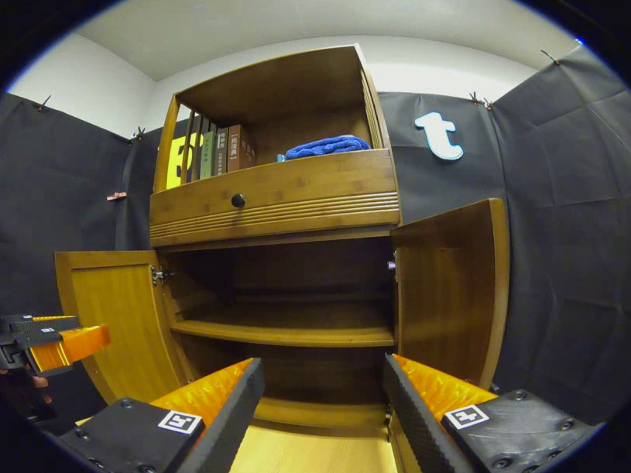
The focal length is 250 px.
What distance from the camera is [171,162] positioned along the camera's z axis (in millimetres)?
975

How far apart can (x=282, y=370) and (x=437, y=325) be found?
2.457 feet

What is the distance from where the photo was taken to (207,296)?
0.69 m

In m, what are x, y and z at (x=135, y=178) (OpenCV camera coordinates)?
(-0.947, -0.362, 1.026)

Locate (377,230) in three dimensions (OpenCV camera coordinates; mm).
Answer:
(105, -12, 411)

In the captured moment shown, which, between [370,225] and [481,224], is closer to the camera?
[481,224]

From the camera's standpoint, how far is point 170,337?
504 millimetres

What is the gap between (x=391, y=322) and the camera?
0.51 m

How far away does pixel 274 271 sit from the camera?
84.2 cm

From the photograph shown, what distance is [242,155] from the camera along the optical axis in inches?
28.73

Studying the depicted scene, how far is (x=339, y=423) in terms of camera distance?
0.45 m

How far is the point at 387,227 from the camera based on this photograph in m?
0.41

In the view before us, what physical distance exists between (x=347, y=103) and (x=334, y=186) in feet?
1.90

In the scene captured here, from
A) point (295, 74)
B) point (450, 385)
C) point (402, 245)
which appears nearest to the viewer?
point (450, 385)

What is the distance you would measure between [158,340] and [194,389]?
0.52 meters

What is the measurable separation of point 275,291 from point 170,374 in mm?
475

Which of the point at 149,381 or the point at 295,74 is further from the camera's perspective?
the point at 295,74

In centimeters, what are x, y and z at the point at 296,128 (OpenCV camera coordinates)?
(-7.3, -46.4, 85.3)

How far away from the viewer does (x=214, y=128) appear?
81.0 centimetres

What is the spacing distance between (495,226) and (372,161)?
1.060 ft

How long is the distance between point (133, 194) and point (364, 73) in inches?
47.30

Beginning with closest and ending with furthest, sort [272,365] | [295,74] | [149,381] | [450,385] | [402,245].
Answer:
[450,385]
[402,245]
[149,381]
[295,74]
[272,365]

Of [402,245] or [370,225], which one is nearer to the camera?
[402,245]
